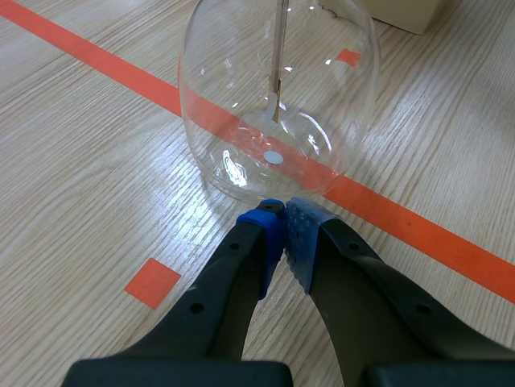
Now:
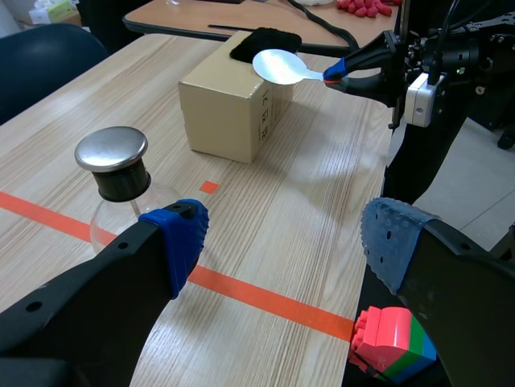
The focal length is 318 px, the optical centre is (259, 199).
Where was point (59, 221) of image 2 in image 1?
[115, 67]
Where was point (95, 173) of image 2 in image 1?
out of view
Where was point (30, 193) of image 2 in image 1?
[77, 24]
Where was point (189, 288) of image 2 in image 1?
[325, 208]
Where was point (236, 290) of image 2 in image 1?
[410, 230]
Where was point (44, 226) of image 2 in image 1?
[94, 71]
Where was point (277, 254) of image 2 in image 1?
[481, 183]
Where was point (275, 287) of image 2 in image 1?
[485, 240]
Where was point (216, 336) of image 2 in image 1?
hidden
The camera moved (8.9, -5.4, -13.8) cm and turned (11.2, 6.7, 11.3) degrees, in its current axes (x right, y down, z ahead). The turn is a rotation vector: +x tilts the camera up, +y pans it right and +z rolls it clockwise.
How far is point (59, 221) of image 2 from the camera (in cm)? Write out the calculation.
Same point in image 1: (115, 67)
Lens distortion: small
Without the rotation = (115, 67) rotated by (-11.2, -6.7, -11.3) degrees = (59, 163)
Parallax in y = 163 - 221 = -58 px
Pixels from centre = 163 - 199 = -36 px
Depth = (focal length * move down - pixels from centre * move ahead) / parallax = (318 * (-5.4) - (-36) * (-13.8)) / (-58) = (-1717.2 - 496.8) / (-58) = -2214 / (-58) = 38.2 cm
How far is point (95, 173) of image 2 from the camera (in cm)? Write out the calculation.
Same point in image 1: out of view, so can't triangulate
Estimated depth ~ 22.2 cm
